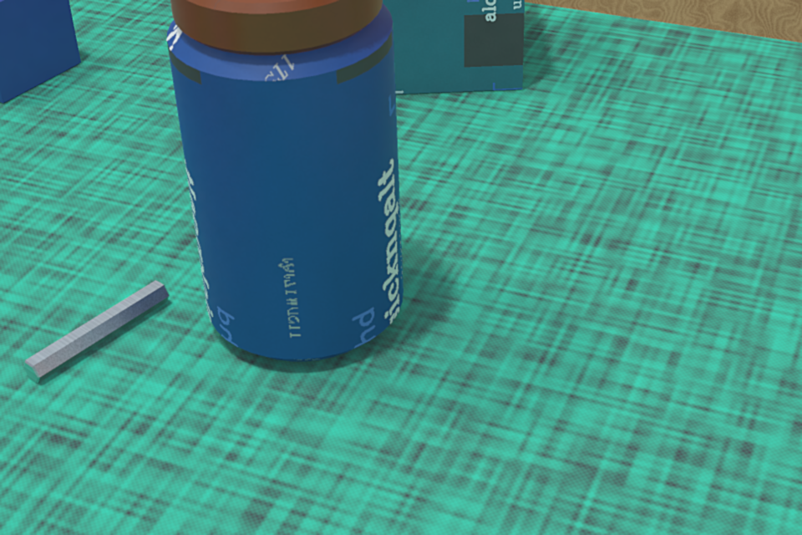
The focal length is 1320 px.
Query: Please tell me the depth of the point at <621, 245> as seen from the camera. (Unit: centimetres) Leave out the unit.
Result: 46.0
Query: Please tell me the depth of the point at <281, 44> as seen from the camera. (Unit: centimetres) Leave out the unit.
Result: 34.7
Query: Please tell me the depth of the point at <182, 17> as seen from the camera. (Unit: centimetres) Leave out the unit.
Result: 35.5
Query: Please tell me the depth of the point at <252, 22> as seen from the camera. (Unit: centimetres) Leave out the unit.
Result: 34.3
